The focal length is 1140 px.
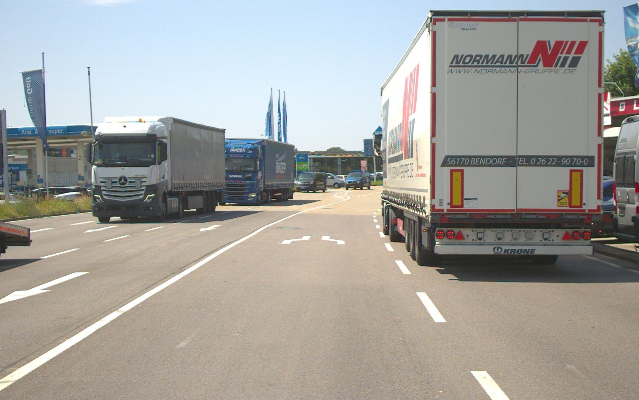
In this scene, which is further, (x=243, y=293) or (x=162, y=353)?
(x=243, y=293)

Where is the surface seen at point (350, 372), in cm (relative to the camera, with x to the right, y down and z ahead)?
(27, 140, 914)

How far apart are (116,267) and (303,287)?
4708mm

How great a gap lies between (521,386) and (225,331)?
13.1 ft

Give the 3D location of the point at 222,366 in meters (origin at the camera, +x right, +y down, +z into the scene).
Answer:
(-0.78, 1.39, 9.36)

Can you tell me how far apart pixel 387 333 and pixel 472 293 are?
384 cm

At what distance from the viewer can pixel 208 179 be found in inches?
1948

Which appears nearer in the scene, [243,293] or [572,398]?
[572,398]

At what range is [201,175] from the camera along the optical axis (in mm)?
47820

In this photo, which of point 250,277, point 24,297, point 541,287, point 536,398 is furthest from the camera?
point 250,277

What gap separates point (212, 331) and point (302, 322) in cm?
125

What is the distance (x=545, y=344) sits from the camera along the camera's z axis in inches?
414

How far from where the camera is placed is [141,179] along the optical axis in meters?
41.6

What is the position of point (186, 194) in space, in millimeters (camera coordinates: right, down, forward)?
(-5210, -72, 45288)

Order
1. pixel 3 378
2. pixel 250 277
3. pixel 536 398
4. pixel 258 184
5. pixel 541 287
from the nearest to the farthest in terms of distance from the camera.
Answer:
1. pixel 536 398
2. pixel 3 378
3. pixel 541 287
4. pixel 250 277
5. pixel 258 184

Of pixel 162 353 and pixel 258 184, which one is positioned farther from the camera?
pixel 258 184

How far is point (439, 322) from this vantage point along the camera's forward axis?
12253 millimetres

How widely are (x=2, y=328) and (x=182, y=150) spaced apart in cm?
3267

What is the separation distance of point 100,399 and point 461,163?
9272 mm

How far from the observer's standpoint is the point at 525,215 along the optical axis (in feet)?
53.2

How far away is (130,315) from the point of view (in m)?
12.5

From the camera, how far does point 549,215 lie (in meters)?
16.2

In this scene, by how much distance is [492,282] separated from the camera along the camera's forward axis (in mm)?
16660
